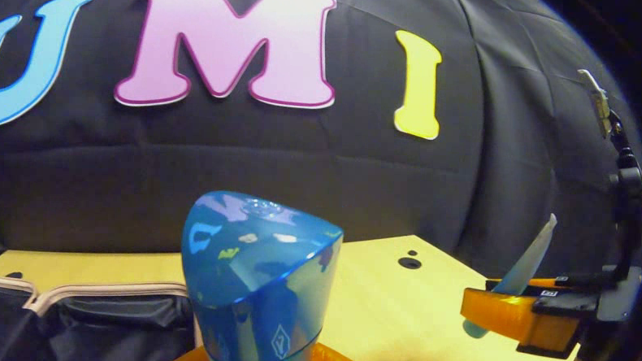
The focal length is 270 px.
How far does the light wooden table at column 394, row 303 lie from the point of view of this shot? ~38.0 centimeters
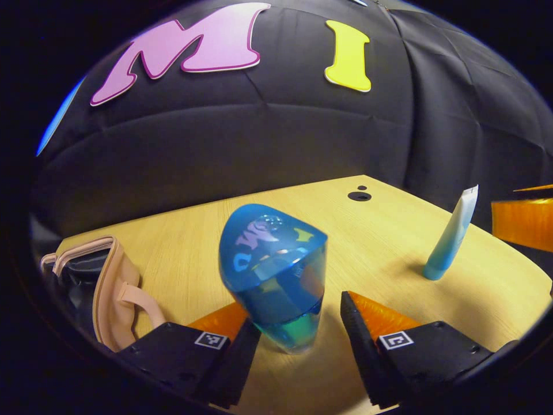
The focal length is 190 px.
How far does the point at column 406, row 166 lie from the point of view of this shot? ~54.6 centimeters
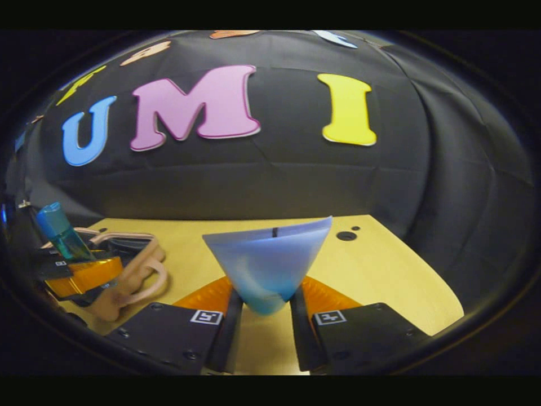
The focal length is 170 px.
How far does the point at column 147, row 130 lie from the point of view of this shot? ~34.1 centimeters
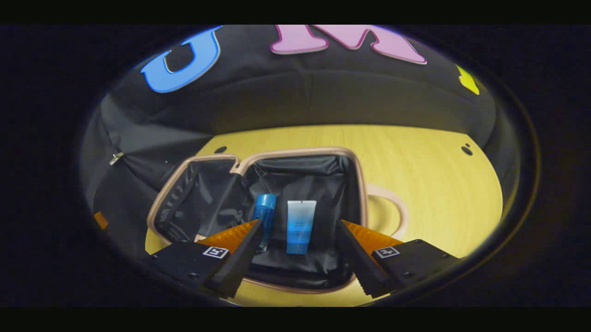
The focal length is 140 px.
How far does the suitcase at column 295, row 179 lie from the point of view of this shot? ~27.7 centimeters
